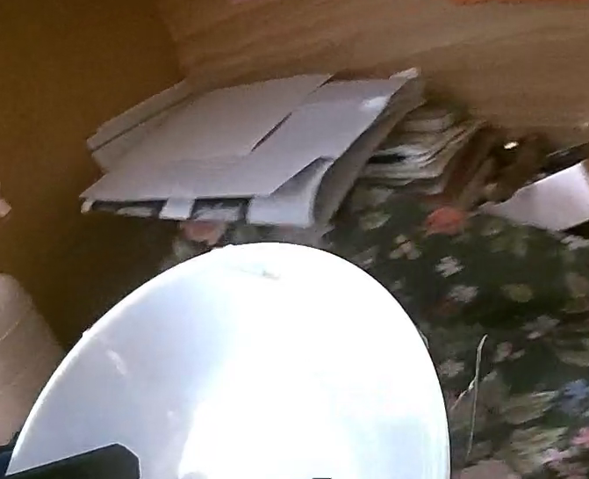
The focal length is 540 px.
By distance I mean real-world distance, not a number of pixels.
Compute the norm of the vector from point (x=420, y=393) to point (x=242, y=312). About 2.8 inches.
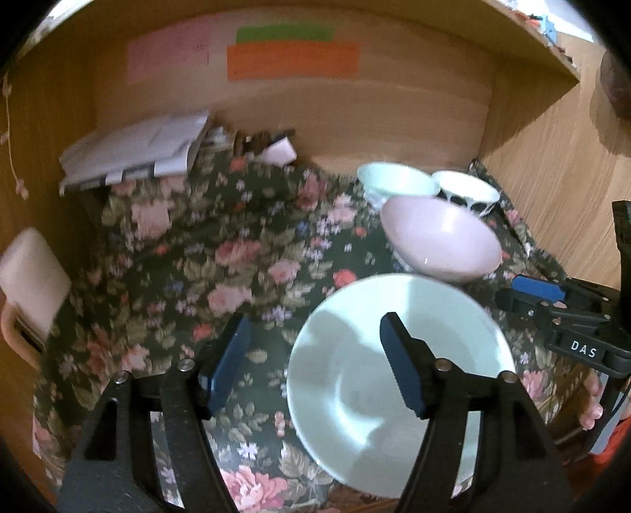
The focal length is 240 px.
Compute the norm of the vector from point (x=262, y=180) to point (x=413, y=126). About 12.1 inches.
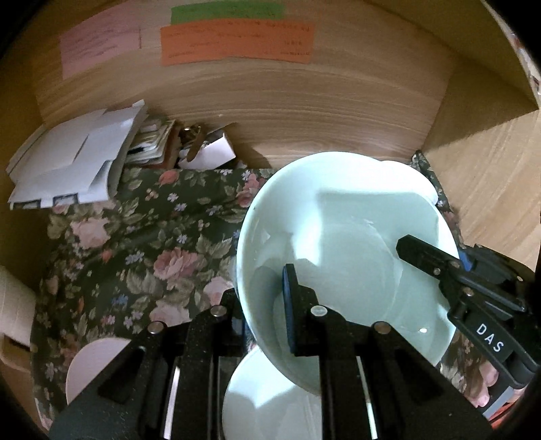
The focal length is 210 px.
Compute the norm of the vector from point (x=130, y=163) to point (x=135, y=258). About 4.9 inches.
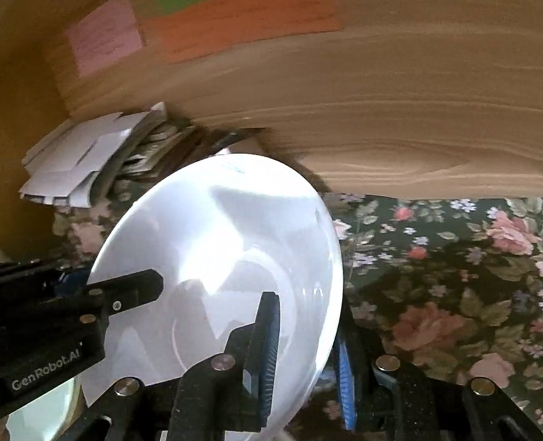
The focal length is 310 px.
Compute the norm of the vector from point (x=133, y=372) to point (x=180, y=180). About 4.3 inches.
